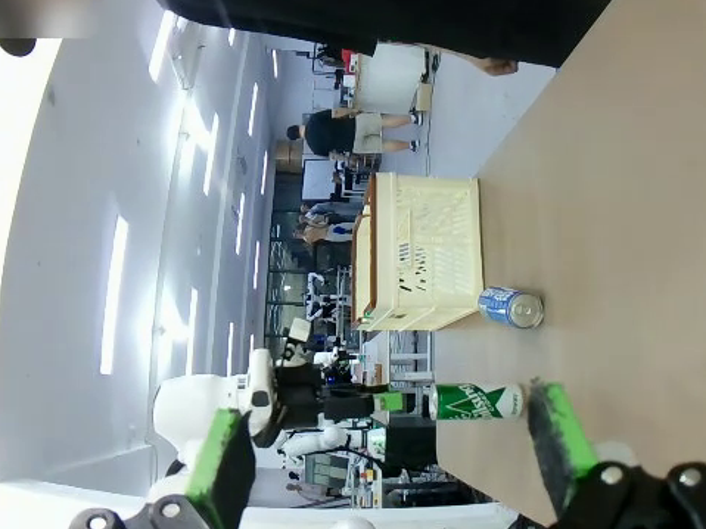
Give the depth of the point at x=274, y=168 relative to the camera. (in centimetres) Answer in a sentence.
The depth of the point at x=274, y=168 is 467.5 centimetres.
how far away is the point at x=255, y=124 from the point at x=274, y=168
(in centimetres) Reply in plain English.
Straight-line distance, the point at x=274, y=168 to the point at x=255, y=124: 45.7 centimetres.
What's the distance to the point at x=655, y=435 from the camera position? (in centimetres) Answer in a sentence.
In this image, the depth of the point at x=655, y=435 is roughly 38.4 centimetres.
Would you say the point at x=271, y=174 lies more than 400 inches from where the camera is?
no
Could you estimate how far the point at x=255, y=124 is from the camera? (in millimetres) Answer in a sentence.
From where the picture was taken, the point at x=255, y=124 is about 4693 millimetres away.
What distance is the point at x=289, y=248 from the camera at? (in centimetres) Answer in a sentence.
The distance from the camera to the point at x=289, y=248 is 469.4 centimetres.
